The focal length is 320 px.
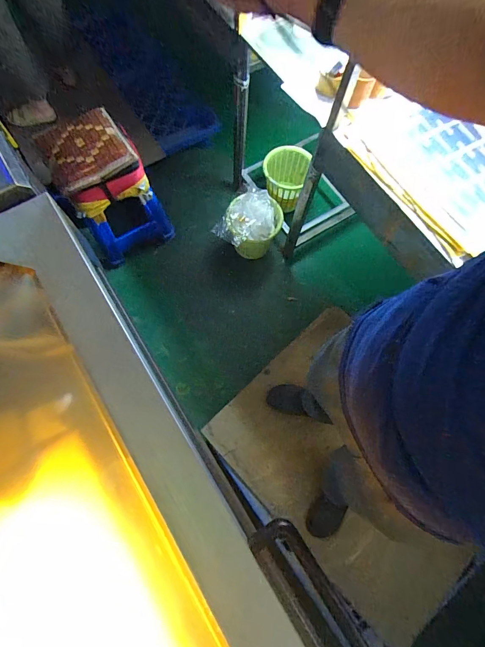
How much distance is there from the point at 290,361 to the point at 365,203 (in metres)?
0.684

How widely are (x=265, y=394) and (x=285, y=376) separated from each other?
115 mm

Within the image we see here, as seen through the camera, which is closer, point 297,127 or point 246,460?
point 246,460

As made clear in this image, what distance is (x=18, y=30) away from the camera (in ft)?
4.673

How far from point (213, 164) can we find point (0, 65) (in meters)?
1.033

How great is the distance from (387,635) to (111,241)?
1.777 meters

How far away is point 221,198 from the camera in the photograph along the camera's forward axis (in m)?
1.799

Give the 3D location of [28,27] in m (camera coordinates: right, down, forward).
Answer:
(-0.960, -1.326, 1.439)

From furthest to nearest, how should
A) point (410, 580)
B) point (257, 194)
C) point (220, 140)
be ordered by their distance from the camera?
point (220, 140)
point (257, 194)
point (410, 580)

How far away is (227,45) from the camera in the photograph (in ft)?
3.584

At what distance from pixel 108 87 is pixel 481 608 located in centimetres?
262.3

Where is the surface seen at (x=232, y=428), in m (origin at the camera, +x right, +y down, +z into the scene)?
(-0.039, 0.411, 1.258)

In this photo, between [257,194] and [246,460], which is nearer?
[246,460]

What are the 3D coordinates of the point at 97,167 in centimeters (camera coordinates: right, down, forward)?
(-52.4, -56.4, 116.3)

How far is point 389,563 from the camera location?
1133mm

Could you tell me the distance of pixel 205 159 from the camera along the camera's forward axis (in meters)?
1.697

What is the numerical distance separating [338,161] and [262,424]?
974 millimetres

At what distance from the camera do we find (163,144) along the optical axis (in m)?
1.716

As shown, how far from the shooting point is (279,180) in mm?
1663

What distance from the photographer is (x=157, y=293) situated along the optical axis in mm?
1586

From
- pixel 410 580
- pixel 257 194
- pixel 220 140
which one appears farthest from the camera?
pixel 220 140

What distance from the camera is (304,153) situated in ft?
5.175
